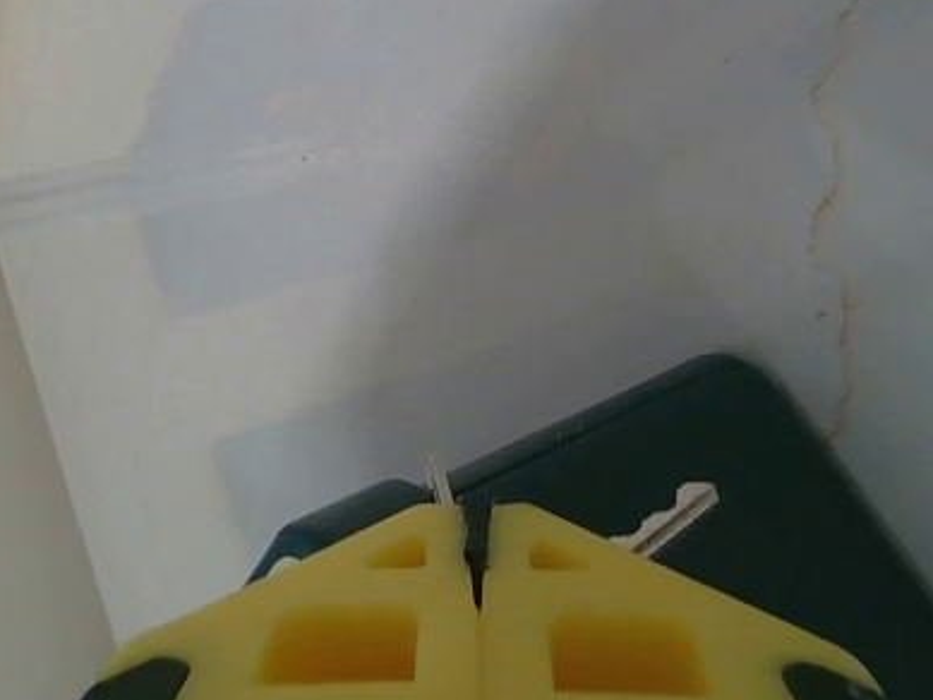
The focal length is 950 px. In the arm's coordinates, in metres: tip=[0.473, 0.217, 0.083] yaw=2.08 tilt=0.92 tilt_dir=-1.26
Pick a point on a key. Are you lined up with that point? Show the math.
Key: at (675, 511)
Going straight down, the gripper lands at: (866, 368)
Gap right in the picture ≈ -0.009 m
Gap up in the picture ≈ -0.016 m
Picture right, in the arm's axes = (cos(yaw), sin(yaw)) = (cos(2.08), sin(2.08)) = (-0.487, 0.873)
Picture up, in the arm's axes = (-sin(yaw), cos(yaw)) = (-0.873, -0.487)
Move = gap right × picture right + gap up × picture up = -0.009 × (-0.487, 0.873) + (-0.016) × (-0.873, -0.487) = (0.018, 0.000) m
New position = tip + move = (0.473, 0.217) + (0.018, 0.000) = (0.491, 0.217) m
Length of the move = √(0.018² + 0.000²) = 0.018 m
Lined up (within 0.02 m)? 0.018 < 0.02, so yes
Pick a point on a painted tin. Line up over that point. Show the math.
Painted tin: at (835, 605)
Going straight down, the gripper lands at: (866, 368)
Gap right in the picture ≈ 0.009 m (measured in the arm's xy plane; from this camera angle, the point appears left of the landing spot)
Gap up in the picture ≈ -0.027 m
Picture right, in the arm's axes = (cos(yaw), sin(yaw)) = (cos(2.08), sin(2.08)) = (-0.487, 0.873)
Picture up, in the arm's axes = (-sin(yaw), cos(yaw)) = (-0.873, -0.487)
Move = gap right × picture right + gap up × picture up = 0.009 × (-0.487, 0.873) + (-0.027) × (-0.873, -0.487) = (0.019, 0.021) m
New position = tip + move = (0.473, 0.217) + (0.019, 0.021) = (0.492, 0.238) m
Length of the move = √(0.019² + 0.021²) = 0.028 m
Already lined up (within 0.02 m)? 0.028 ≥ 0.02, so no
